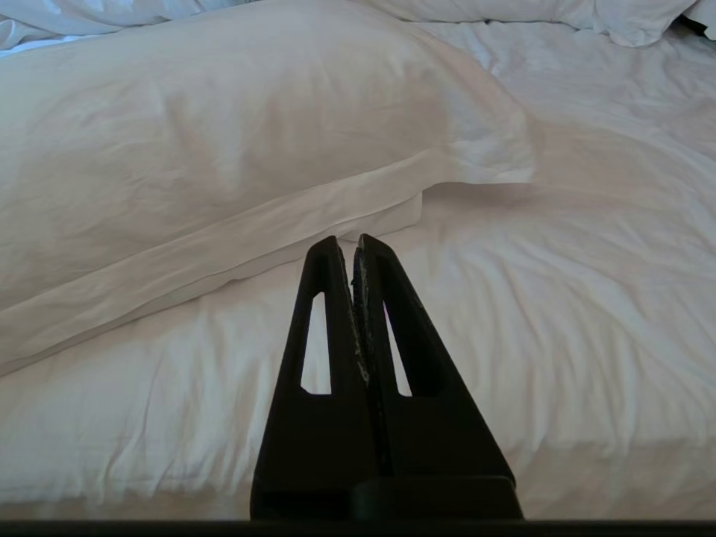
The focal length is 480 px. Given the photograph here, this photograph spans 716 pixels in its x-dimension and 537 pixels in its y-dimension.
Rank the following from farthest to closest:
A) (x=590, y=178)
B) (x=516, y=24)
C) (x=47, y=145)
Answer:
(x=516, y=24), (x=590, y=178), (x=47, y=145)

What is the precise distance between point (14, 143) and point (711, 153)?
2.848ft

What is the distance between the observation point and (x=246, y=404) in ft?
1.289

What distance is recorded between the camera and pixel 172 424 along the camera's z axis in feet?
1.242

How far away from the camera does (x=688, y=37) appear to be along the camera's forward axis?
41.94 inches

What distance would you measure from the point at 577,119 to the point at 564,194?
0.229 metres

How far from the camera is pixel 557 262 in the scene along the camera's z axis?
529 mm

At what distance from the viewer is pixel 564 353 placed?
43.9cm

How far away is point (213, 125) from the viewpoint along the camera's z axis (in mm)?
417

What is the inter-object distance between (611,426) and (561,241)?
0.226m

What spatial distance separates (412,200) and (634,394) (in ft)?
0.896

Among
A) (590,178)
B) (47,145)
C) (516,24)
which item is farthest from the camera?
(516,24)

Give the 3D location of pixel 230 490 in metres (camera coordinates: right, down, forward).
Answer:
(-0.103, 0.176, 0.367)

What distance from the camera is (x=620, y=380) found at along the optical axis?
42.4cm

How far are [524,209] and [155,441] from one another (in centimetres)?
48.3

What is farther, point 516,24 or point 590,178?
point 516,24

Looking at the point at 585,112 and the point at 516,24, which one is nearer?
the point at 585,112

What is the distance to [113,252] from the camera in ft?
1.278

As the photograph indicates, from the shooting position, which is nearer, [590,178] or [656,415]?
[656,415]

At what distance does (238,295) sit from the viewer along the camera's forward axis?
46.6 cm

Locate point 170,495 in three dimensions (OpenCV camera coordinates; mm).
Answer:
(-148, 179, 359)

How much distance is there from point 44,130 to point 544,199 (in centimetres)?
55.6

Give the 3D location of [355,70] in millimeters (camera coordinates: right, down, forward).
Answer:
(-4, -193, 463)
